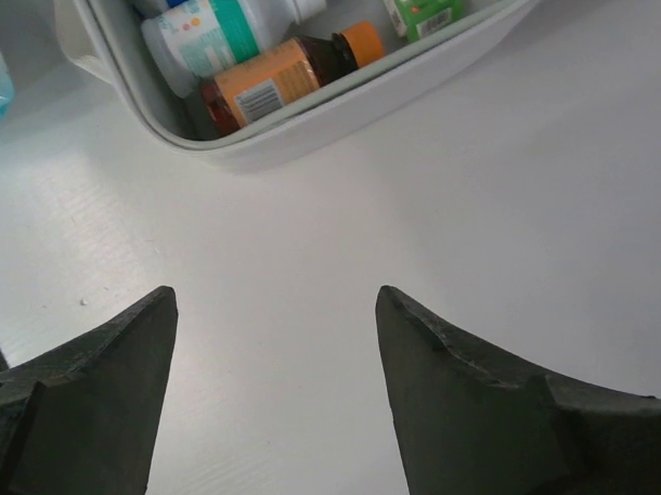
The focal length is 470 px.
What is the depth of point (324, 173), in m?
0.294
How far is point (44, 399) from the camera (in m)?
0.067
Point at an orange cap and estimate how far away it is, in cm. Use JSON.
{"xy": [362, 36], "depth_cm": 24.9}
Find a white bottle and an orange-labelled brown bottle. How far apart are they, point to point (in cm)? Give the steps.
White bottle: pixel (221, 28), depth ≈ 24.7 cm
Orange-labelled brown bottle: pixel (307, 63), depth ≈ 24.2 cm
Gap in the image plane ≈ 5.0 cm
Depth gap = 24.7 − 24.2 = 0.5 cm
Total distance = √(gap in the image plane² + depth gap²) = √(5.0² + 0.5²) = 5.0 cm
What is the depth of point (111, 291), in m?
0.309
